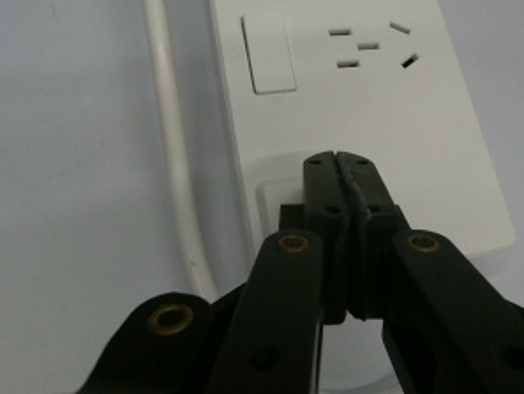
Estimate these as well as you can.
Query: Tell me how wide the white switch at pixel (265, 37) is. A rough figure will do. Answer in a sentence.
Result: The real-world width of the white switch at pixel (265, 37) is close to 13 mm.
Query: Please tell me the depth of the white switch at pixel (265, 37) as seen from the camera. A rough figure will do. Answer in a sentence.
Result: The camera sees the white switch at pixel (265, 37) at a depth of 127 mm.
